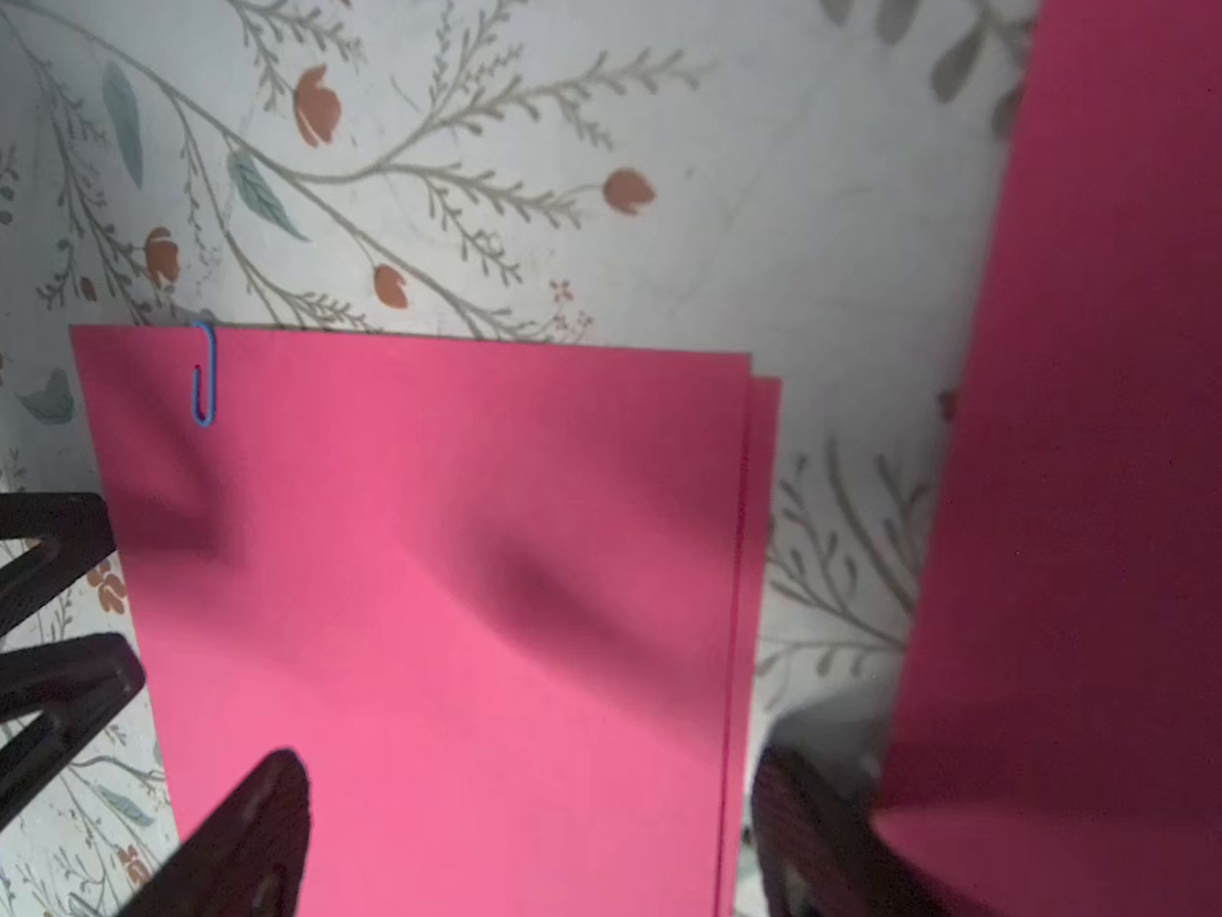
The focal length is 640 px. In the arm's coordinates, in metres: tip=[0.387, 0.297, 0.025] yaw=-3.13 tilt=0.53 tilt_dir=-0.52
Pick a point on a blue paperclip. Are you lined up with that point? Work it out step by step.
Blue paperclip: at (202, 418)
Where the gripper would land: (580, 731)
Gap right in the picture ≈ -0.090 m
Gap up in the picture ≈ 0.041 m
Picture right, in the arm's axes = (cos(yaw), sin(yaw)) = (cos(-3.13), sin(-3.13)) = (-1.000, -0.012)
Picture up, in the arm's axes = (-sin(yaw), cos(yaw)) = (0.012, -1.000)
Move = gap right × picture right + gap up × picture up = -0.090 × (-1.000, -0.012) + 0.041 × (0.012, -1.000) = (0.090, -0.040) m
New position = tip + move = (0.387, 0.297) + (0.090, -0.040) = (0.477, 0.257) m
Length of the move = √(0.090² + (-0.040)²) = 0.098 m
Lined up (within 0.02 m)? 0.098 ≥ 0.02, so no
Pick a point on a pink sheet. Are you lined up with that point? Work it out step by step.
Pink sheet: at (443, 591)
Where the gripper would land: (580, 731)
Gap right in the picture ≈ -0.027 m
Gap up in the picture ≈ 0.017 m
Picture right, in the arm's axes = (cos(yaw), sin(yaw)) = (cos(-3.13), sin(-3.13)) = (-1.000, -0.012)
Picture up, in the arm's axes = (-sin(yaw), cos(yaw)) = (0.012, -1.000)
Move = gap right × picture right + gap up × picture up = -0.027 × (-1.000, -0.012) + 0.017 × (0.012, -1.000) = (0.027, -0.017) m
New position = tip + move = (0.387, 0.297) + (0.027, -0.017) = (0.414, 0.280) m
Length of the move = √(0.027² + (-0.017)²) = 0.032 m
Lined up (within 0.02 m)? 0.032 ≥ 0.02, so no
